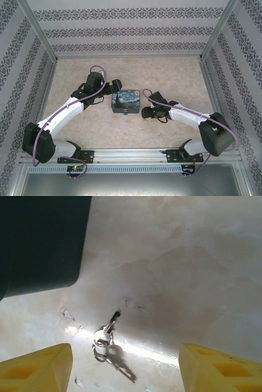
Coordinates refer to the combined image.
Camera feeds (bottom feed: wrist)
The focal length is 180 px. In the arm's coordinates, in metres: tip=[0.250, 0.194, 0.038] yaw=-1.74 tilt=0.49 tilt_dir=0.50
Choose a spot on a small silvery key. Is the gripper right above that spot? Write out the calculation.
Small silvery key: pixel (112, 322)
Spot straight below the gripper: (139, 333)
Gap right in the image ~ -0.020 m
Gap up in the image ~ 0.006 m
Image right, in the arm's axes = (cos(yaw), sin(yaw)) = (cos(-1.74), sin(-1.74)) = (-0.168, -0.986)
Image up, in the arm's axes = (-sin(yaw), cos(yaw)) = (0.986, -0.168)
Move = gap right * image right + gap up * image up = -0.020 * (-0.168, -0.986) + 0.006 * (0.986, -0.168) = (0.009, 0.019) m
New position = tip + move = (0.250, 0.194) + (0.009, 0.019) = (0.259, 0.213) m
Distance to move = sqrt(0.009**2 + 0.019**2) = 0.021 m
Lined up (within 0.02 m)? 0.021 >= 0.02, so no
